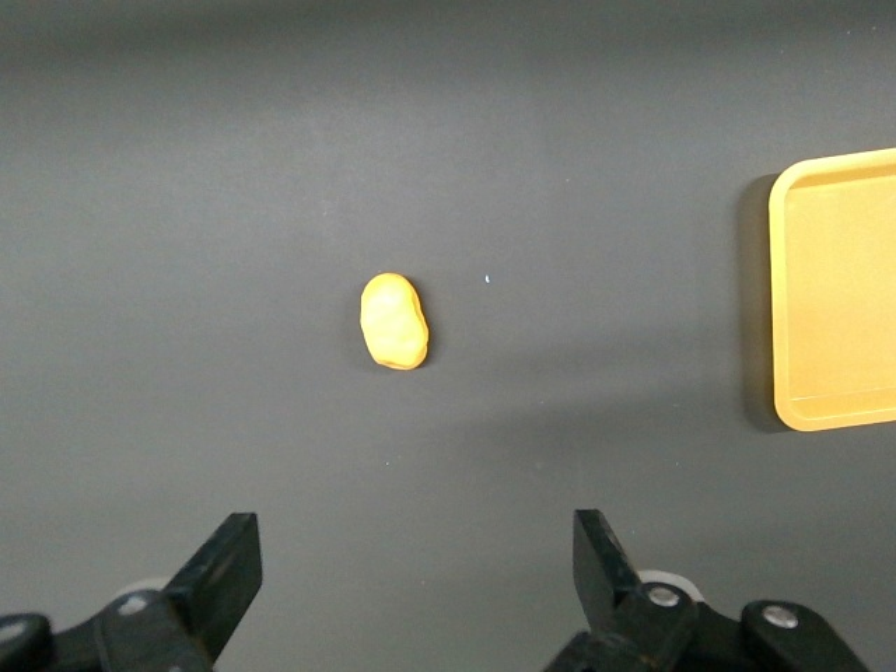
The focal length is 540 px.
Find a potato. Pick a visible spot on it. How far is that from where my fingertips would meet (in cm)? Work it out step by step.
Where the fingertips would meet: at (418, 547), depth ~ 16.4 cm
Potato: at (394, 322), depth ~ 50.5 cm
Forward = object depth - fingertip depth = 50.5 - 16.4 = 34.1 cm
Right of the fingertips ~ -4.4 cm
Down from the fingertips ~ -8.0 cm
Straight-line distance = sqrt(forward**2 + right**2 + down**2) = sqrt(34.1**2 + (-4.4)**2 + (-8.0)**2) = 35.3 cm
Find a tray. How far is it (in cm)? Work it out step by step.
Position in the image: (840, 294)
Edges: (832, 157), (832, 427)
Size in pixels = 427 - 157 = 270 px
Real size ~ 26.4 cm
Depth = focal length * real size / size in pixels = 540 * 26.4 / 270 = 52.8 cm
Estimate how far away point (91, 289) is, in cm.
54.3
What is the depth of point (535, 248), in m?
0.537
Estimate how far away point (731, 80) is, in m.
0.508
